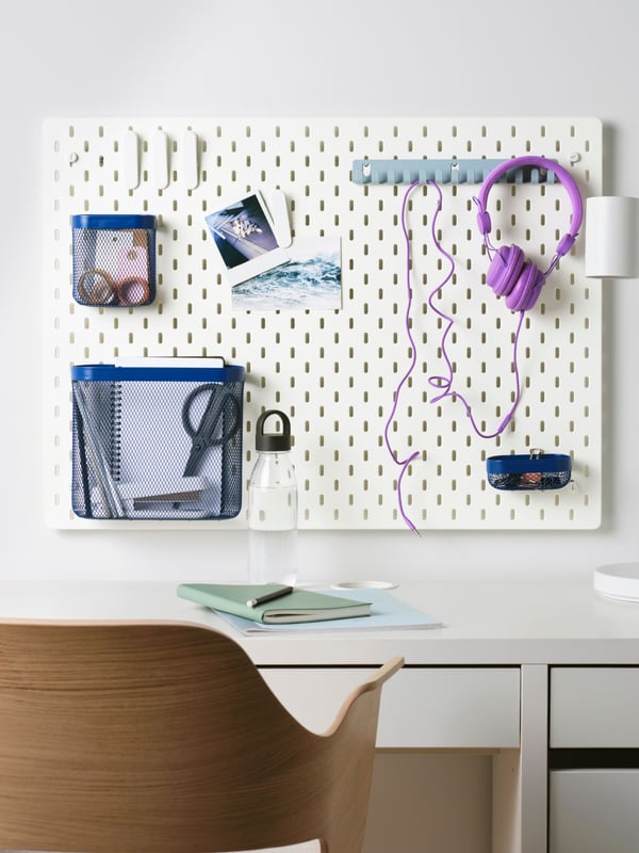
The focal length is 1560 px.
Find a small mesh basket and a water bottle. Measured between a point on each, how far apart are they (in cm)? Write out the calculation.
Small mesh basket: pixel (157, 441), depth ≈ 205.1 cm
Water bottle: pixel (272, 508), depth ≈ 205.2 cm
Difference across the image ≈ 17.4 cm
Depth difference = 205.2 - 205.1 = 0.1 cm
Total distance = sqrt(difference across the image^2 + depth difference^2) = sqrt(17.4^2 + 0.1^2) = 17.4 cm
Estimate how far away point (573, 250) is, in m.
2.127
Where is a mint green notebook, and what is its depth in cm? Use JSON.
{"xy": [276, 607], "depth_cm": 181.0}
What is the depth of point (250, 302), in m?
2.120
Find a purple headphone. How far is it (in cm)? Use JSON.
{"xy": [512, 257], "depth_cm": 206.3}
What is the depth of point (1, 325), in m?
2.138
